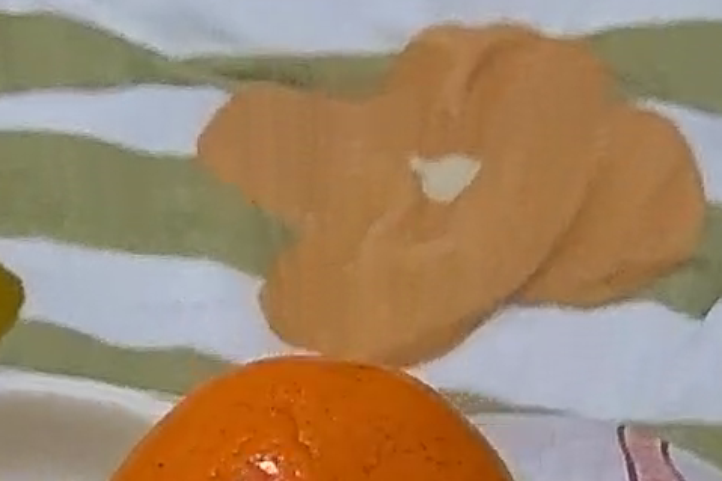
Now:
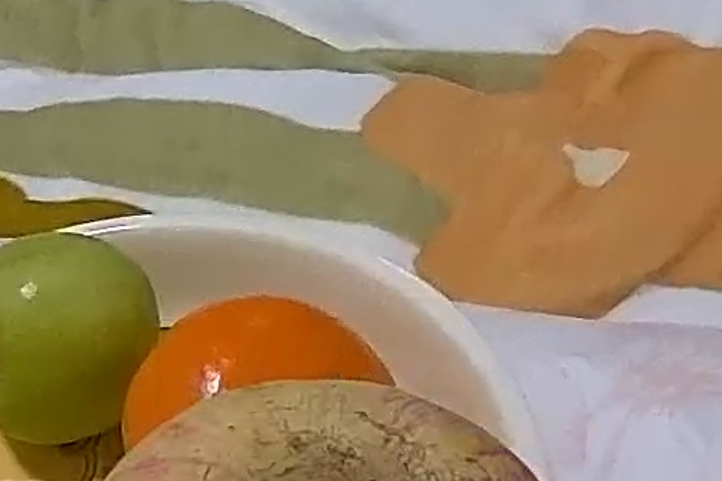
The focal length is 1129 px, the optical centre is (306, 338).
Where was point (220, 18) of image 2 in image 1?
[47, 31]
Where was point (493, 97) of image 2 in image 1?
[335, 105]
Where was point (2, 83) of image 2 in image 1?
out of view
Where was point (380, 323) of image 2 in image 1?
out of view
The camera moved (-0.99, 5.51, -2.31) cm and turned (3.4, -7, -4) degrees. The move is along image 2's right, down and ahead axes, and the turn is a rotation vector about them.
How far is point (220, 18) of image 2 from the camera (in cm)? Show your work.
Match in image 1: (47, 31)
Lens distortion: too large to triangulate
Estimated depth: about 77.5 cm
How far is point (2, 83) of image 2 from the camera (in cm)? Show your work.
Match in image 1: out of view, so can't triangulate
Estimated depth: about 78.7 cm
